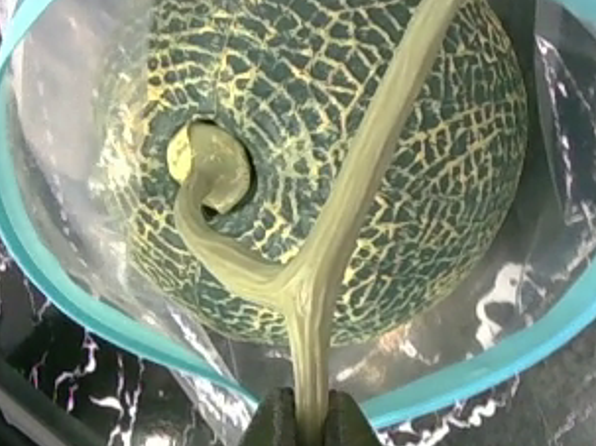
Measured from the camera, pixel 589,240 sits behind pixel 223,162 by 90 millimeters.
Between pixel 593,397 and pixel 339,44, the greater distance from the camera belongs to pixel 593,397.
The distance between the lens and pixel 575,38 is 257 millimeters.
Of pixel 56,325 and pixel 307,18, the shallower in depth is pixel 307,18.
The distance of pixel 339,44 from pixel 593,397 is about 175 millimeters.
